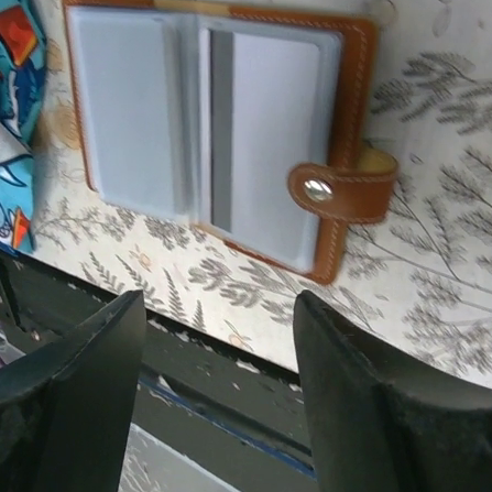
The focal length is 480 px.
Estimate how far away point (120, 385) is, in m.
0.114
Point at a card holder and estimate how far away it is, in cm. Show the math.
Position in the image: (220, 88)
Edge pixels: (214, 233), (238, 6)
Apparent span = sqrt((238 - 214)^2 + (233 - 6)^2) = 228 px
Physical span: about 9.7 cm
Distance = focal length * physical span / apparent span = 480 * 9.7 / 228 = 20.4 cm
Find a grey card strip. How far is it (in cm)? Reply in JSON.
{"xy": [223, 39], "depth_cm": 17.9}
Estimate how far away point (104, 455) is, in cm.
9.9
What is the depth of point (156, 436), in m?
0.375
